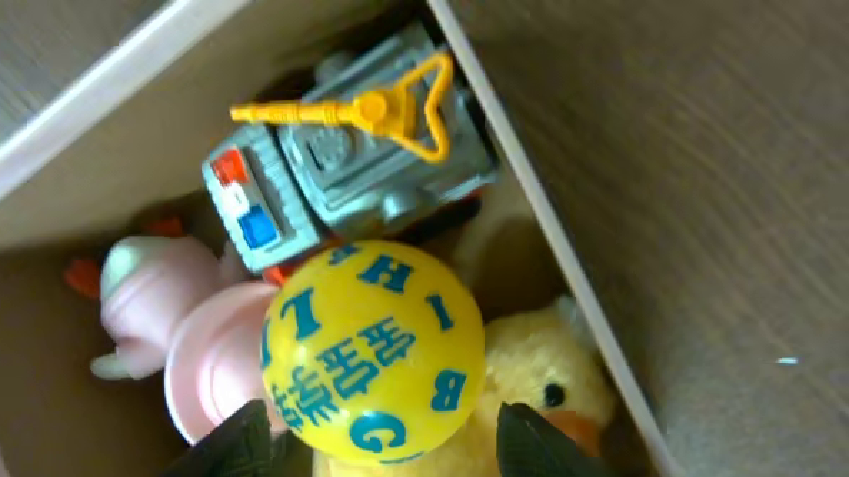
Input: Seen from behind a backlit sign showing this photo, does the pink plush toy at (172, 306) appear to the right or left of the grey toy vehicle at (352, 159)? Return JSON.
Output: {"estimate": "right"}
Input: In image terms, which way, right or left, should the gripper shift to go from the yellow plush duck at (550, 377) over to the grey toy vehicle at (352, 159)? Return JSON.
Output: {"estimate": "left"}
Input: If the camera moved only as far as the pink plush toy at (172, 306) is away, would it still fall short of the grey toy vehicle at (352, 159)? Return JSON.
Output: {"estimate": "no"}
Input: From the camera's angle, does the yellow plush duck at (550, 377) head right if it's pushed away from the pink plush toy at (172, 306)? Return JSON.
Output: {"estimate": "yes"}
